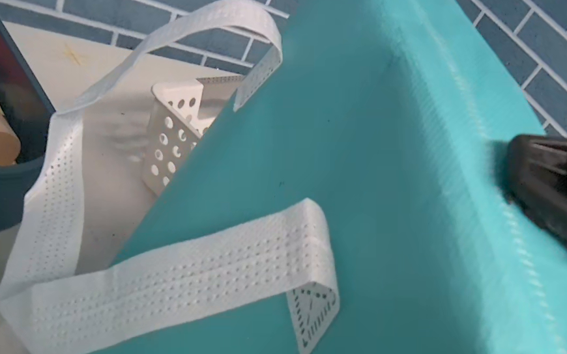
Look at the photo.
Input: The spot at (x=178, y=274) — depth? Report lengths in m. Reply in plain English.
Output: The estimated depth of the spot at (x=178, y=274) from the camera is 0.122 m.
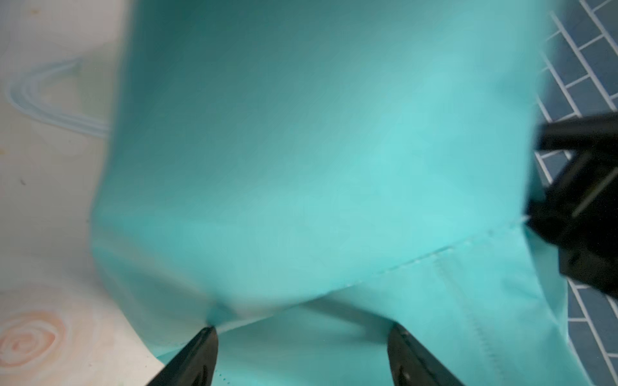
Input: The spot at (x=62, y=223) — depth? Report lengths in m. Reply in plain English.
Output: The estimated depth of the spot at (x=62, y=223) from the camera is 0.170 m.
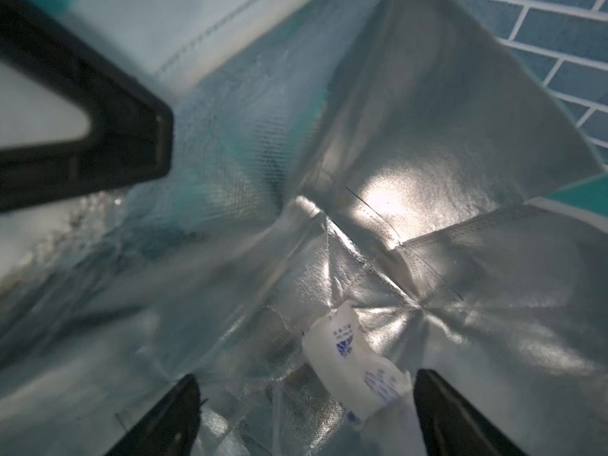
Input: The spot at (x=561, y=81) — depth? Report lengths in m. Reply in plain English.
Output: The estimated depth of the spot at (x=561, y=81) from the camera is 0.352 m.
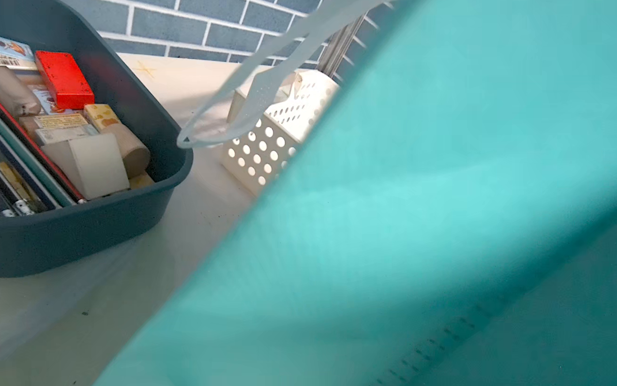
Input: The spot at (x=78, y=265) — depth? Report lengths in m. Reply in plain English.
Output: The estimated depth of the spot at (x=78, y=265) from the camera is 0.201 m.
